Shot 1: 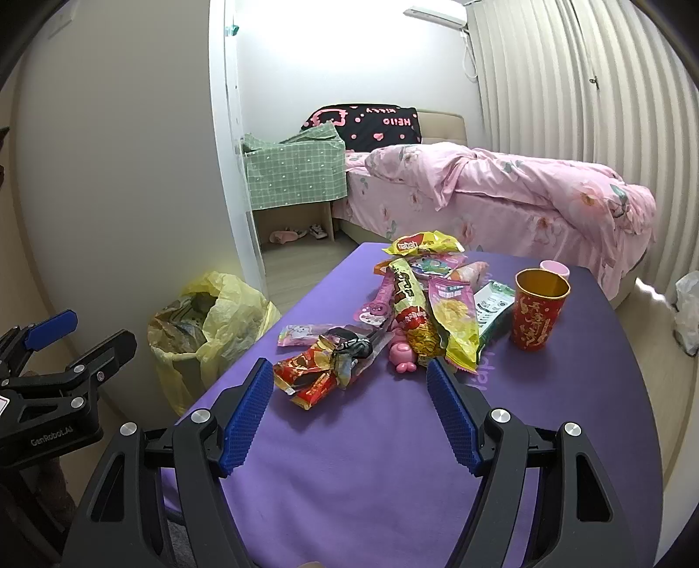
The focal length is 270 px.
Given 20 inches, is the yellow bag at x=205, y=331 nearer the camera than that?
yep
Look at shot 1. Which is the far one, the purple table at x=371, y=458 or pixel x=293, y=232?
pixel x=293, y=232
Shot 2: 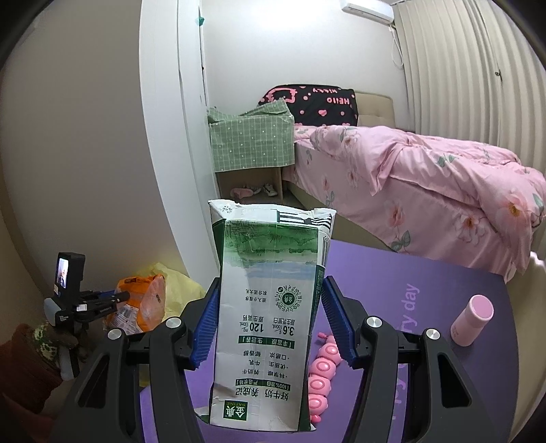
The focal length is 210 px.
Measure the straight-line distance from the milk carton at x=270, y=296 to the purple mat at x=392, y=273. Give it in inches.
13.6 inches
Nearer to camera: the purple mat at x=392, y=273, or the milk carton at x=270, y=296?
the milk carton
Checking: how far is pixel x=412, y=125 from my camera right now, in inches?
82.9 inches
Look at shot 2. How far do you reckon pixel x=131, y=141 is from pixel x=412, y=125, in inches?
119.5 inches
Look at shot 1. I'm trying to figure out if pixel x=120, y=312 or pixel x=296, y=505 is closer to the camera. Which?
pixel x=296, y=505
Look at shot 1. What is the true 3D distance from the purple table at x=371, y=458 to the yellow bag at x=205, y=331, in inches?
11.0 inches
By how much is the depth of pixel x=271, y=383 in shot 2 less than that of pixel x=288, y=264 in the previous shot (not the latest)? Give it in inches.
67.9 inches
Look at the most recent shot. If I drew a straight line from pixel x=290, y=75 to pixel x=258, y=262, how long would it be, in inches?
90.2 inches
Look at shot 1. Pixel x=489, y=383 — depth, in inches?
9.7 inches
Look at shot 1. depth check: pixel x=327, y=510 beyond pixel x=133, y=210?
nope
